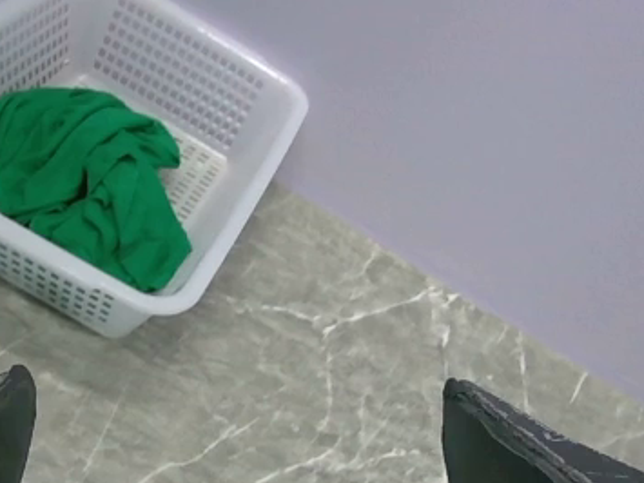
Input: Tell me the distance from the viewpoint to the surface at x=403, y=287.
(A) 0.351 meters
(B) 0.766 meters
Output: (B) 0.766 meters
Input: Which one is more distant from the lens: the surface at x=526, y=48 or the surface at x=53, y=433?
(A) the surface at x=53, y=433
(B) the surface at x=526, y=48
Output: (B) the surface at x=526, y=48
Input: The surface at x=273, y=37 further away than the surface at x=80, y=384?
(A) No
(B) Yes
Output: (B) Yes
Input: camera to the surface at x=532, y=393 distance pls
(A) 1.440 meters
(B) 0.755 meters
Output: (B) 0.755 meters
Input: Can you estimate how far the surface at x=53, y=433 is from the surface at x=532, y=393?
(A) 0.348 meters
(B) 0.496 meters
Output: (B) 0.496 meters
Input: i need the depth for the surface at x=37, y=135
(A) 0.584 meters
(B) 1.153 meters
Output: (A) 0.584 meters
